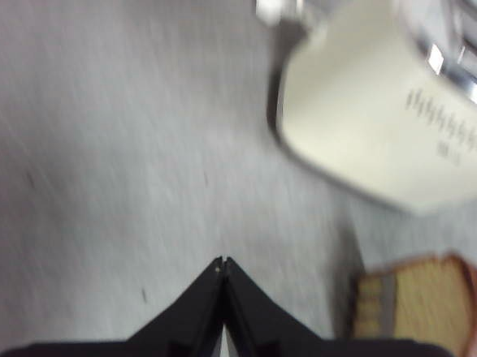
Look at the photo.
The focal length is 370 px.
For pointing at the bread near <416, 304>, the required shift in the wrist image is down.
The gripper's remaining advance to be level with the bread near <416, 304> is 16.4 cm.
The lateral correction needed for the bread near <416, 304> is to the right.
